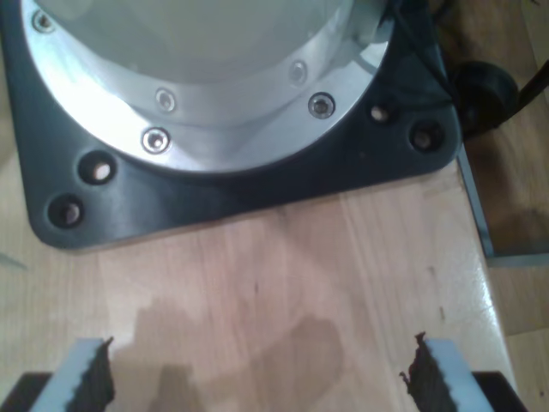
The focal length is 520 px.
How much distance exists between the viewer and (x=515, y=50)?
0.957 m

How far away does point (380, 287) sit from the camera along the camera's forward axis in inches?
6.91

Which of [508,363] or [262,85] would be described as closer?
[262,85]

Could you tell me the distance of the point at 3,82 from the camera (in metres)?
0.182

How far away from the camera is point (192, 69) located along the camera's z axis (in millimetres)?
128

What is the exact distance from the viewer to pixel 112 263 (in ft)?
0.575

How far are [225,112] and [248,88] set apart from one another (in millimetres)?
13

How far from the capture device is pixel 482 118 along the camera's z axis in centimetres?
17.9

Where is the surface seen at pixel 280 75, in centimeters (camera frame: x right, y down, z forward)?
(0.2, -3.8, 15.0)

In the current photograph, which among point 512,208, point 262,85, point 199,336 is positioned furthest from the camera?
point 512,208

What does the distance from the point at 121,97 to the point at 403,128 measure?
0.301 ft

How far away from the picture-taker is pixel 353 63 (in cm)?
16.7

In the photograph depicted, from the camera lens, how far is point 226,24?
113 millimetres

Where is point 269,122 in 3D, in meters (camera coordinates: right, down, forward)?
(-0.002, -0.028, 0.165)

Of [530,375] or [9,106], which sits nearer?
[9,106]

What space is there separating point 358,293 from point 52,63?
0.123 m

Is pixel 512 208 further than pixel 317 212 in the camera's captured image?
Yes

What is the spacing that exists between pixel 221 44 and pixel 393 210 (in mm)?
87

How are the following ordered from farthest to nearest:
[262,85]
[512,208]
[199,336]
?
1. [512,208]
2. [199,336]
3. [262,85]

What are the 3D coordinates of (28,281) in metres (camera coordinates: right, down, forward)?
(-0.081, 0.023, 0.174)

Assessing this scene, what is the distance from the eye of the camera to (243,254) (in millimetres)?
176

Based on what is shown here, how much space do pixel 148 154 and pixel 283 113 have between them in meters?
0.044

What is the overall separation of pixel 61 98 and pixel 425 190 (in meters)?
0.122
